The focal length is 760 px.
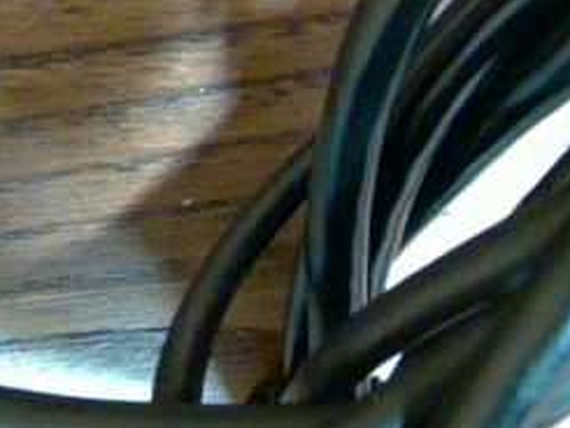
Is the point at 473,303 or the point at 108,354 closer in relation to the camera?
the point at 473,303

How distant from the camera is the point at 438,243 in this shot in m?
0.089

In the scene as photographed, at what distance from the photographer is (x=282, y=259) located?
84 millimetres

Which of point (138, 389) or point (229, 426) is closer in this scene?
point (229, 426)

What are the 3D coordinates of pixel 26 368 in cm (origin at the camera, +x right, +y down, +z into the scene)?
(-2.8, 1.7, 8.7)

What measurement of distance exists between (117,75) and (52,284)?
0.025 meters

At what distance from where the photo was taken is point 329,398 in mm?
65

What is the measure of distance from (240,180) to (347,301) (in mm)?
17

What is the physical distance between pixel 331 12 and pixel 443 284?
2.9 cm

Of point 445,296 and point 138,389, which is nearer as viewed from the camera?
point 445,296

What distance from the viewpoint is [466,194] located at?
8.6 cm

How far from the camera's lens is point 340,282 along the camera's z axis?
0.071 m

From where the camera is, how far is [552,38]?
2.50 inches

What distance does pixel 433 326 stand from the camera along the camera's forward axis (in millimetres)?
60

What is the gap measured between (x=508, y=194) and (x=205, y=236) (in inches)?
1.38

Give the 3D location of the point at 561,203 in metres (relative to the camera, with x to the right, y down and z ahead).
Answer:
(0.019, -0.001, 0.052)

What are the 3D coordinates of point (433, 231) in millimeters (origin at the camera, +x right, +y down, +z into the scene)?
(17, 2, 87)

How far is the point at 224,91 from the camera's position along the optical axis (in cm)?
7.3

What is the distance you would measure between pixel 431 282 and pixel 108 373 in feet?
0.149

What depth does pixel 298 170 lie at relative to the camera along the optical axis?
7.7 centimetres
